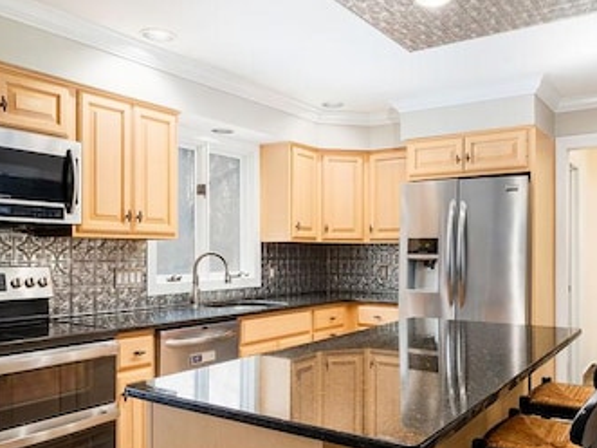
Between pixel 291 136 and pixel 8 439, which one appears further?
pixel 291 136

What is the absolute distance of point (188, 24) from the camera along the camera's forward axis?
313 cm

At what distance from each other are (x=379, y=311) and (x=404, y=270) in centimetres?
45

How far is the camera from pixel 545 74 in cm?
377

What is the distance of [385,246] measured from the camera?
522 cm

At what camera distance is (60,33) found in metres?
3.06

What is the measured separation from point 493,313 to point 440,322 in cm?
125

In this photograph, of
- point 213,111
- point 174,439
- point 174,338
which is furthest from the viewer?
point 213,111

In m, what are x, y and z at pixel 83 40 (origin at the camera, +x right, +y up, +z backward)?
(-1.11, 0.95, -3.17)

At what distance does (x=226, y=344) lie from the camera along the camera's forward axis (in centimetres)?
352

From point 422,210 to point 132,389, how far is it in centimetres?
312

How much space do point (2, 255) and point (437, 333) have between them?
86.0 inches

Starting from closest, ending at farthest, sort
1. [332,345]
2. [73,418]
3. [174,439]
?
[174,439]
[332,345]
[73,418]

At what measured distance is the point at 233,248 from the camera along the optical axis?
4.69m

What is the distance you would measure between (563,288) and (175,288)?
2914 millimetres

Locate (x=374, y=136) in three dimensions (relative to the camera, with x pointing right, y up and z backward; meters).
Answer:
(0.67, 0.76, -5.07)

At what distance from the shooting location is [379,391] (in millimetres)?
1505

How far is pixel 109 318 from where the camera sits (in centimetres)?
326

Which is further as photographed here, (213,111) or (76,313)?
(213,111)

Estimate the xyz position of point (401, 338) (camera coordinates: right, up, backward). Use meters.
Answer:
(0.43, -0.48, -2.36)

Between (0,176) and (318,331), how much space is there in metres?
2.48

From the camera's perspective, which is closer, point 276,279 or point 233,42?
point 233,42

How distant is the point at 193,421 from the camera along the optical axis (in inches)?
60.1
